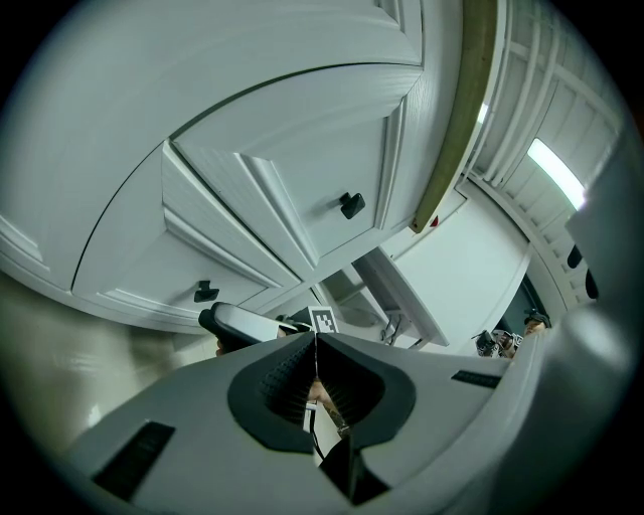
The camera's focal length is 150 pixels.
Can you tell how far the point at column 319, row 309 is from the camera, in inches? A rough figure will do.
The camera is separated from the point at column 319, row 309 by 9 inches.
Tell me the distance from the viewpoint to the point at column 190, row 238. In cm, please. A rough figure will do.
The point at column 190, row 238 appears at a camera distance of 12 centimetres.
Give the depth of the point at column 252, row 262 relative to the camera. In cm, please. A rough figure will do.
Looking through the camera, the point at column 252, row 262 is about 19 centimetres away.
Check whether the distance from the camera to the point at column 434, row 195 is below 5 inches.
No
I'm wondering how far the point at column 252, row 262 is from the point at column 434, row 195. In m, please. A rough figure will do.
The straight-line distance between the point at column 434, row 195 and the point at column 252, row 262 is 0.35 metres.
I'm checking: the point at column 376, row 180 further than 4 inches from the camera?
Yes
